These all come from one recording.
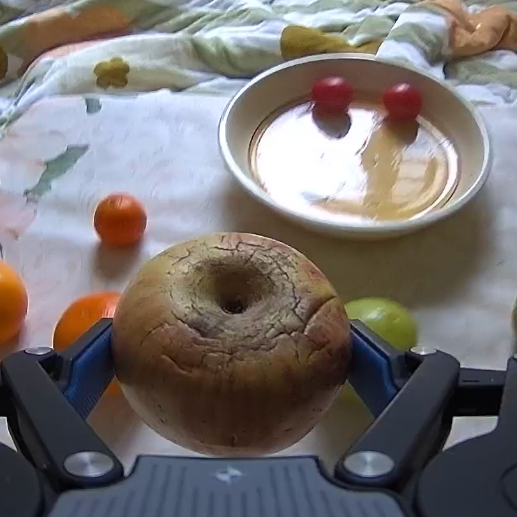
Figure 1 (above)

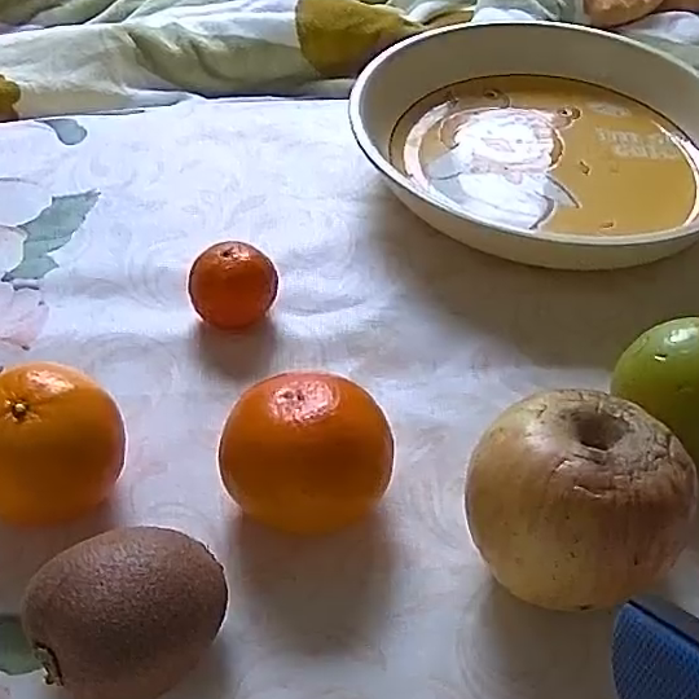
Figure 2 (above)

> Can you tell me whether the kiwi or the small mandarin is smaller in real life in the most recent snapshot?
the small mandarin
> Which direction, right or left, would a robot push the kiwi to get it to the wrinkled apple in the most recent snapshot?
right
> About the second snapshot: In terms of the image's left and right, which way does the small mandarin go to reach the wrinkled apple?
right
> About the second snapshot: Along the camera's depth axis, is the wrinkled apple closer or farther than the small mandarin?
closer
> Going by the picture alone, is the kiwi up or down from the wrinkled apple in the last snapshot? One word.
down
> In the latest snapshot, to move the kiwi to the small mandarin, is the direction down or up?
up
